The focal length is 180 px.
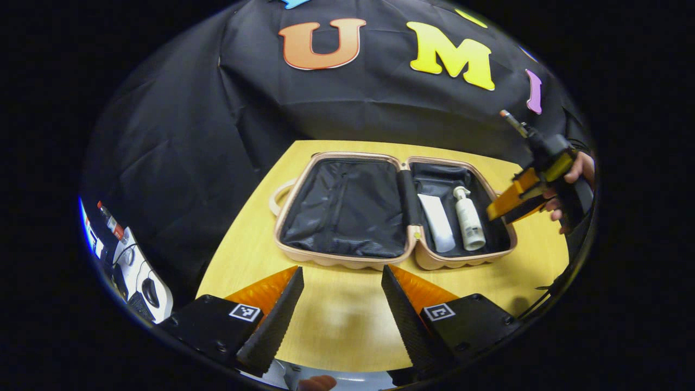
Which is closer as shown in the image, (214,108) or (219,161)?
(214,108)

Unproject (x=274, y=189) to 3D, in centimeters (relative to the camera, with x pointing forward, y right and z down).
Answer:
(40.1, -17.9, -2.2)

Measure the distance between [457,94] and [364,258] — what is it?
0.648 metres

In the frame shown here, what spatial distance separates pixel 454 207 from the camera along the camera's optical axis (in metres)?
0.357

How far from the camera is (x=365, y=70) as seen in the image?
41.0 centimetres

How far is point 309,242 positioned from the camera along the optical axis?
240mm

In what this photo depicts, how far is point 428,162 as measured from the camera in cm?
41.9

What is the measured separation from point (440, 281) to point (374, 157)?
349 millimetres

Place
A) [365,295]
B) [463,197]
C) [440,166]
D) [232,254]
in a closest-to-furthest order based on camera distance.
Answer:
[365,295]
[232,254]
[463,197]
[440,166]

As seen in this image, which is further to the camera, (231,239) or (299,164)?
(299,164)

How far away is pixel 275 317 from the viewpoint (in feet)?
0.217

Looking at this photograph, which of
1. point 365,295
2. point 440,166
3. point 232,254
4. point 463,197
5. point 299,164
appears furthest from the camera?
point 299,164

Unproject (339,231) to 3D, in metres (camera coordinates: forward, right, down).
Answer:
(0.263, -0.012, 0.060)

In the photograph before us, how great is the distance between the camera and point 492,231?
26.8cm

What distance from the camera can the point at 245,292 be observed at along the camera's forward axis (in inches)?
3.26

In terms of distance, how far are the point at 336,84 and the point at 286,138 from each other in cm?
33.1

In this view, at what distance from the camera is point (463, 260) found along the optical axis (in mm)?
214

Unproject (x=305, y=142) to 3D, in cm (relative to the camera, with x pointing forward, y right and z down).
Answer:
(63.2, -15.9, -24.8)

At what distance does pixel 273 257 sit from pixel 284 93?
1.982ft

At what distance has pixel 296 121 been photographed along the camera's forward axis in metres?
0.588

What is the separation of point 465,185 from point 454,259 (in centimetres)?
30.5

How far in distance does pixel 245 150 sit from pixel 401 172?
0.650m

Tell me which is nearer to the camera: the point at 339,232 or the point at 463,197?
the point at 339,232
